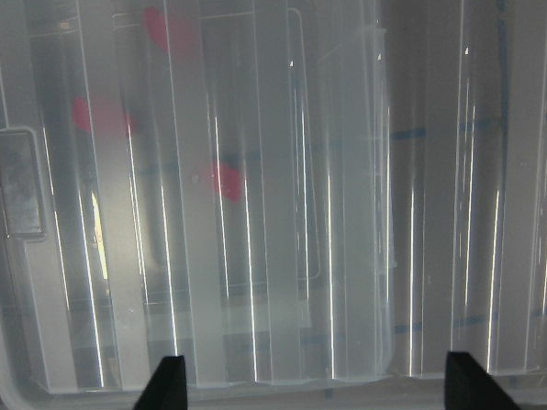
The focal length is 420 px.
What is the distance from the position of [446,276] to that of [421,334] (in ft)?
0.265

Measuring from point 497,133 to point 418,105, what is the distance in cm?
9.9

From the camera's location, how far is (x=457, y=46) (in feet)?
1.538

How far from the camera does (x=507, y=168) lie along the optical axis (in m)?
0.492

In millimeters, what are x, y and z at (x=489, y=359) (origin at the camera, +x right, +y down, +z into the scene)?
(277, 198, 534)

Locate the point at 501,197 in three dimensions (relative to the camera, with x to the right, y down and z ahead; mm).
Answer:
(272, -9, 499)

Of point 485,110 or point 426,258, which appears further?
point 426,258

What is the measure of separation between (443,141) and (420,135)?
2.8 cm

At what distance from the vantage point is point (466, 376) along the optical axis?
126mm

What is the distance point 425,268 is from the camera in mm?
516

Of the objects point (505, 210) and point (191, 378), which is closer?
point (191, 378)

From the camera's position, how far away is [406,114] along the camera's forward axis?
0.484 meters

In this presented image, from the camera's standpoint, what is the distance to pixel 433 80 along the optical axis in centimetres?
47.6

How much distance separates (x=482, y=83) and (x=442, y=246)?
0.636ft

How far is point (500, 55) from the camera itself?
0.470 meters

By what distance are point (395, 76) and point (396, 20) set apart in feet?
0.196

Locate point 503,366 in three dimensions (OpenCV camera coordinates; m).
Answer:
(0.297, 0.209, 0.537)

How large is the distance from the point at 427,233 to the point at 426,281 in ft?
0.199

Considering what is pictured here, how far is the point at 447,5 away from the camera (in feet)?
1.512

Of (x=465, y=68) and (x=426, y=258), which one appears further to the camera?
(x=426, y=258)

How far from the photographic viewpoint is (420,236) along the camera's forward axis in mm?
509
